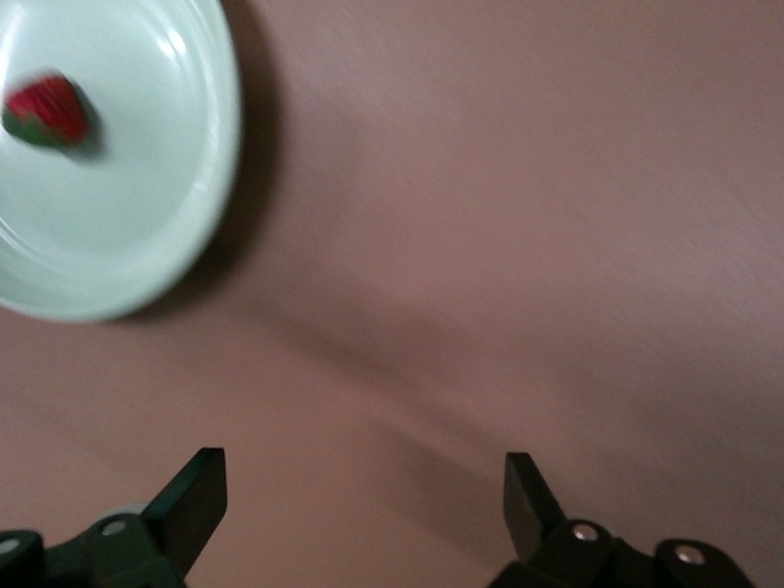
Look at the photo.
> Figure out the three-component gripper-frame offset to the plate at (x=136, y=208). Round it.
12 centimetres left; 10 centimetres up; 8 centimetres forward
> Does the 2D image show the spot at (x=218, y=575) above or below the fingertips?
below
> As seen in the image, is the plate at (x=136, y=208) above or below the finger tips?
above
